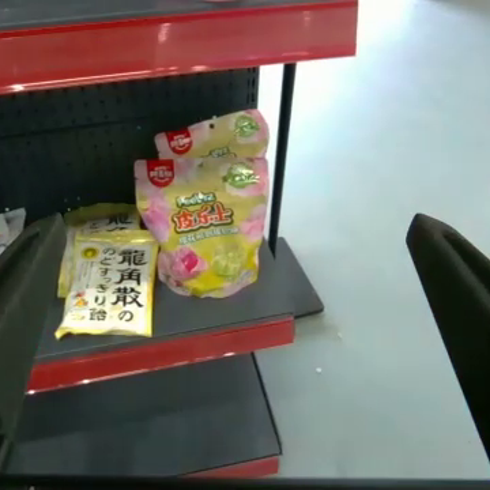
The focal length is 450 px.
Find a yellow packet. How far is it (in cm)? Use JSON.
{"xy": [109, 301], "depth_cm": 63.0}
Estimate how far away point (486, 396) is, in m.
0.09
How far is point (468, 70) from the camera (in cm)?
204.5
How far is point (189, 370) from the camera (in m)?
1.01
